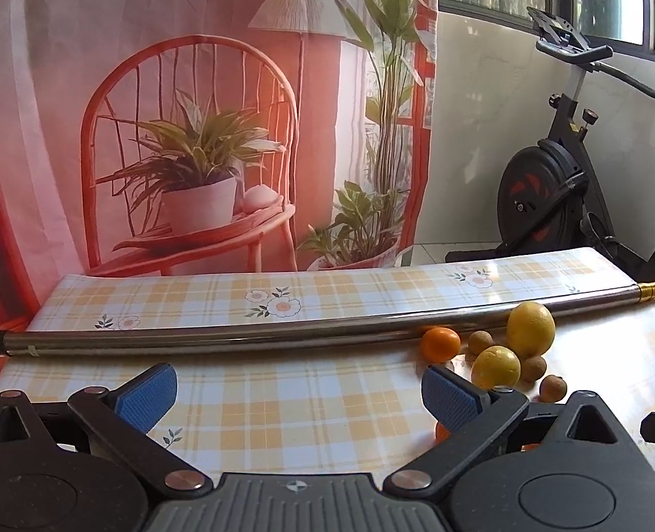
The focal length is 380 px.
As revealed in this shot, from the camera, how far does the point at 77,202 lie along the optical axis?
469 mm

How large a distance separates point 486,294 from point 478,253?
1.10 metres

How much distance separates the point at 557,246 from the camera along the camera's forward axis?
1.12m

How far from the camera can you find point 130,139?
48.6 cm

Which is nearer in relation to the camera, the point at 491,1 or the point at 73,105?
the point at 73,105

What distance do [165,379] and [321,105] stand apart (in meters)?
0.70

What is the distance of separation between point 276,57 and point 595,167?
49.06 inches

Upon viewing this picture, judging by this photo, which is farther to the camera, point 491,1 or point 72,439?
point 491,1

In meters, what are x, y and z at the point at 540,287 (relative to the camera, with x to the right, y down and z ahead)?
(0.306, 0.028, 0.488)

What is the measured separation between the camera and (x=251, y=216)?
701mm

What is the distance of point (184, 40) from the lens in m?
0.47

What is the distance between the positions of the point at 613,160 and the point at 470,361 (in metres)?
1.25

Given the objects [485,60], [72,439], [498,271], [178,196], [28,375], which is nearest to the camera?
[72,439]

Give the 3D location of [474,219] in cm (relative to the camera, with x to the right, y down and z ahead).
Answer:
(64.2, -20.3, 158.1)

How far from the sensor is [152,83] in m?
0.47

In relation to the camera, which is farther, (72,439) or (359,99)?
(359,99)

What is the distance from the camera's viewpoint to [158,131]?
1.681 feet

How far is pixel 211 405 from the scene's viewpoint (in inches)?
11.85

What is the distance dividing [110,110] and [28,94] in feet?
0.42

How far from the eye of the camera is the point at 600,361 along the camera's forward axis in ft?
1.16

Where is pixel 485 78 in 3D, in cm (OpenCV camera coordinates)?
(63.1, -73.1, 128.5)

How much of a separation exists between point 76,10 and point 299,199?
1.849 ft

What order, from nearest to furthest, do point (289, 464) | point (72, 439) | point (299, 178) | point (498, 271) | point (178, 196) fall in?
point (72, 439) → point (289, 464) → point (498, 271) → point (178, 196) → point (299, 178)
